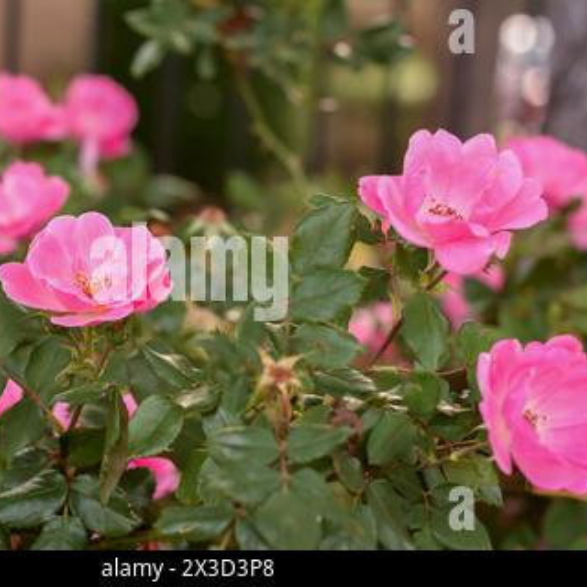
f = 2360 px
**How long is the bright pink flower at (457, 199) physically?
A: 1.8 inches
B: 2.8 inches**
B

**Quick one: depth of the bright pink flower at (457, 199)?
A: 54.9 inches
B: 35.3 inches**
B

